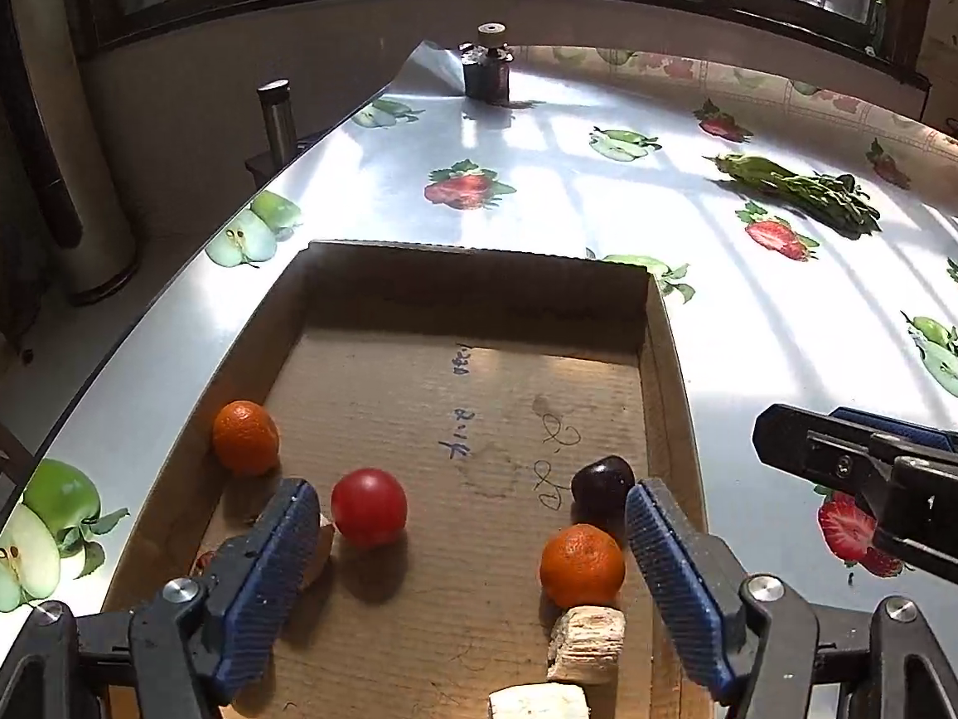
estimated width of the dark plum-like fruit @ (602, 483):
1.0 inches.
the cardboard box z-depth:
10.1 inches.
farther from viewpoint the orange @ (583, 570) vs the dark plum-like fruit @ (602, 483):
The dark plum-like fruit.
